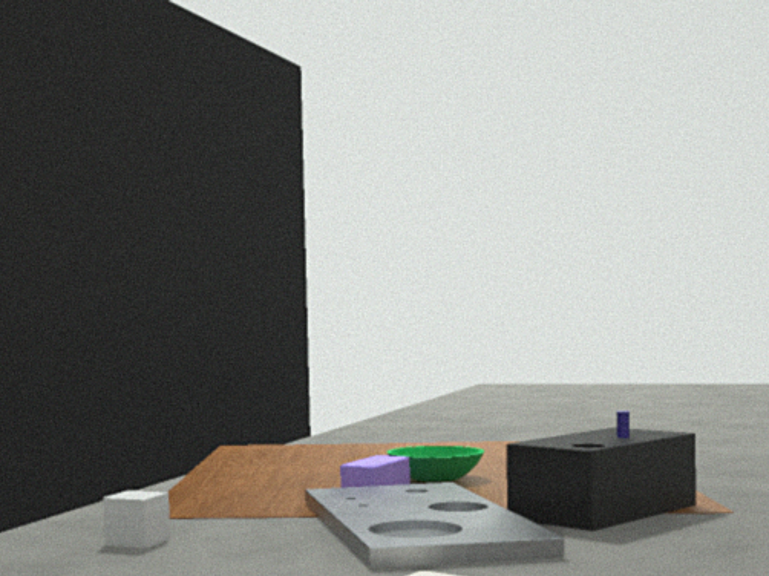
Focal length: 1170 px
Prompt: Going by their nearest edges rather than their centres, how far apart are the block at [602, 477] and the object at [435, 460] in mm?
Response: about 113mm

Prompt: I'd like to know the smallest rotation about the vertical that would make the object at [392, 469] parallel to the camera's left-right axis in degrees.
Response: about 63 deg

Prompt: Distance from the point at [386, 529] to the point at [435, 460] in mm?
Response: about 212mm

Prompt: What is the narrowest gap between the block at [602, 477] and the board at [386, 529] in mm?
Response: about 8mm

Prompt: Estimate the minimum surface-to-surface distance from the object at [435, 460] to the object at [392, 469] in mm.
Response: about 6mm

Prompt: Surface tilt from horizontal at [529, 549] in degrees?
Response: about 90 deg

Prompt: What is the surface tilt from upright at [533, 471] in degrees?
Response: about 0 deg

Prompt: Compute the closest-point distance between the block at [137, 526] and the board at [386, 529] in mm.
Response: about 100mm

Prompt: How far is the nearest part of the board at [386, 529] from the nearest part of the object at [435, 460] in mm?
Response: about 55mm

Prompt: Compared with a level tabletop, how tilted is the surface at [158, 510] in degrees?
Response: about 90 deg

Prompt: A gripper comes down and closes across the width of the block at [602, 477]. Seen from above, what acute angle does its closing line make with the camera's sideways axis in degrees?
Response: about 44 deg

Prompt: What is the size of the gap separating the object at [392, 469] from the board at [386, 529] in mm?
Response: about 12mm

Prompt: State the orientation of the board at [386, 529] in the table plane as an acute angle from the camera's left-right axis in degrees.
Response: about 77 deg

